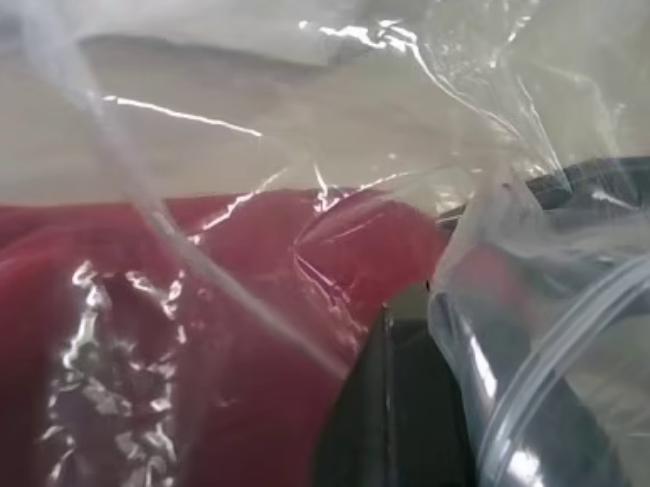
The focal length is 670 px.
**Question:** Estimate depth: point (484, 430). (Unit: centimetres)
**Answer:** It's roughly 6.1 centimetres from the lens.

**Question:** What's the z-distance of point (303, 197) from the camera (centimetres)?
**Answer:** Somewhere near 13.0 centimetres.

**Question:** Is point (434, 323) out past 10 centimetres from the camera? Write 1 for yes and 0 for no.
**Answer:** 0

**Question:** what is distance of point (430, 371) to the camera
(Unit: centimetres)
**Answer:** I'd say 6.7 centimetres.

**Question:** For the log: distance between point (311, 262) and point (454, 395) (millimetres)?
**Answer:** Looks like 50 millimetres.

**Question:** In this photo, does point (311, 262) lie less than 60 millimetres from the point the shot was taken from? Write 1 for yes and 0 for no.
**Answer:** 0

